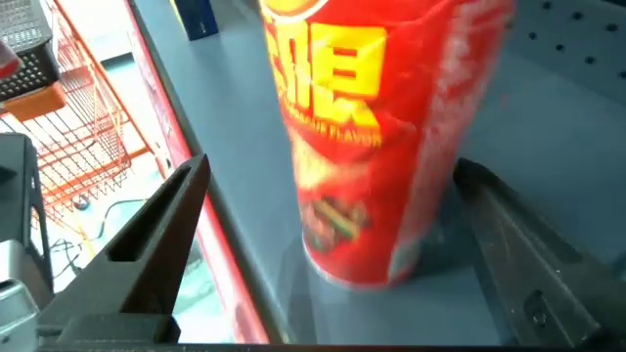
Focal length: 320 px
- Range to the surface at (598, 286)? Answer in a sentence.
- I'd say 0.069 meters.
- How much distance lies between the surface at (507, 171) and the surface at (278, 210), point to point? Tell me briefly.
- Straight line: 0.159 meters.
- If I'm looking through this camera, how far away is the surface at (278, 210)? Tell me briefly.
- 0.210 meters, roughly.
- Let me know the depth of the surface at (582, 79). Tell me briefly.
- Estimated at 0.250 meters.
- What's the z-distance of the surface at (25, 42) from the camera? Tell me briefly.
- Roughly 0.537 meters from the viewpoint.
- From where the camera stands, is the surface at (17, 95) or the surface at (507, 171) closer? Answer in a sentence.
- The surface at (507, 171) is closest.
